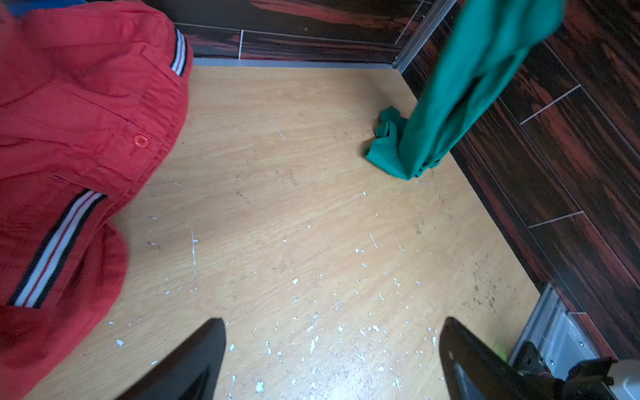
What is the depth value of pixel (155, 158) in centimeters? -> Approximately 29.4 centimeters
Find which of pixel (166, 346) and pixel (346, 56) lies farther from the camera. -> Pixel (346, 56)
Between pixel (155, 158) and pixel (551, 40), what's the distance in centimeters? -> Approximately 77.3 centimeters
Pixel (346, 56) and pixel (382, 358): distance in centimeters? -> Approximately 64.0 centimeters
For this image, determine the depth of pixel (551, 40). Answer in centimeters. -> Approximately 47.3 centimeters
